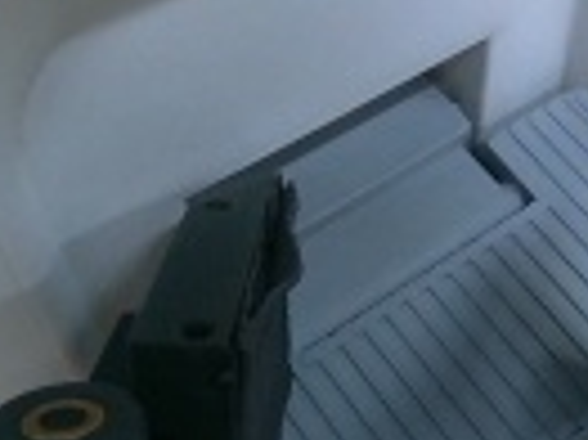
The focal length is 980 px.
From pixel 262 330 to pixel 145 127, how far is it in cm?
2.4

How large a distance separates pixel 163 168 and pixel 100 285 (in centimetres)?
1.2

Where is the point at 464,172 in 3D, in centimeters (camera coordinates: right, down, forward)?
(2.0, -0.6, 11.5)

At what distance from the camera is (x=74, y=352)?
8.9 cm

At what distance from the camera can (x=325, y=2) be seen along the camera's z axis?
0.093 meters

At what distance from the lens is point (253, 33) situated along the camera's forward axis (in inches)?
3.57

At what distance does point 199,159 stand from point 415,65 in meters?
0.033

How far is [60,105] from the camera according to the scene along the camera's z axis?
0.270ft

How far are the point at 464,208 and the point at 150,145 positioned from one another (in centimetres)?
3.8

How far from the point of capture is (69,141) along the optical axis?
8.6 centimetres

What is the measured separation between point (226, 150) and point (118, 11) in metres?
0.016

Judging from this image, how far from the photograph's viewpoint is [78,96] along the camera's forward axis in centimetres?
8.3

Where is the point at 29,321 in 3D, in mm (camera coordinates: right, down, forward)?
(-24, 9, 92)

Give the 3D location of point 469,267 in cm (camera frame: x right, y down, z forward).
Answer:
(1.9, 0.5, 10.5)

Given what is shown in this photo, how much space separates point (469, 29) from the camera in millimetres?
111

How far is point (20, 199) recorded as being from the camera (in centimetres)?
8.4

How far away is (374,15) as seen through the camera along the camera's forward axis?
0.099 meters

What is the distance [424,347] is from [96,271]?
35 mm
